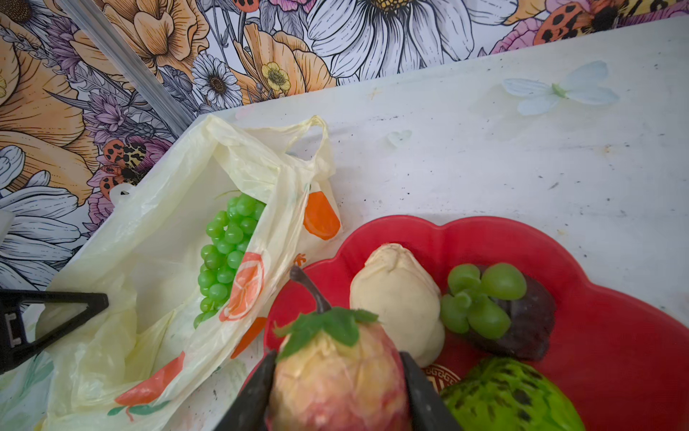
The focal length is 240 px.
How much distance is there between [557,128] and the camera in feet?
0.856

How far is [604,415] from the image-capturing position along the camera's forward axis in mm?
126

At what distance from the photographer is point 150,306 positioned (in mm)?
317

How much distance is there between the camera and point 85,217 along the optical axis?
1.751 feet

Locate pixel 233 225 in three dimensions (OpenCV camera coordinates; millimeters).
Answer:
(-116, -3, 270)

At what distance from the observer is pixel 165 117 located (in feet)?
2.189

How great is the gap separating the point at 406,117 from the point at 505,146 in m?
0.140

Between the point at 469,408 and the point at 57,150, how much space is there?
0.773 m

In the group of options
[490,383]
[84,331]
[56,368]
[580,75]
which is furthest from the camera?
[580,75]

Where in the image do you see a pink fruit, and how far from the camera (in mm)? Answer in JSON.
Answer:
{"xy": [332, 392], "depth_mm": 68}

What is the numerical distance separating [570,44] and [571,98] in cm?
11.5

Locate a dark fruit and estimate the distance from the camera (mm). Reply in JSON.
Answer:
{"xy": [522, 317], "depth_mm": 130}

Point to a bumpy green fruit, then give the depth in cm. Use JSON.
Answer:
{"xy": [510, 395], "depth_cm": 11.5}

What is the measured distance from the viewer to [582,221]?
20.4 cm

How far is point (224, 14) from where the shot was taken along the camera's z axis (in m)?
0.454

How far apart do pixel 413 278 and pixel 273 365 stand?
106 millimetres

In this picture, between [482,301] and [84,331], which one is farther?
[84,331]

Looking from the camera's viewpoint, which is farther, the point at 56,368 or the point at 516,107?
the point at 516,107

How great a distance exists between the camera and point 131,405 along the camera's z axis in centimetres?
17.5

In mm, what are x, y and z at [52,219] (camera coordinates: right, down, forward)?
(-578, -19, 491)
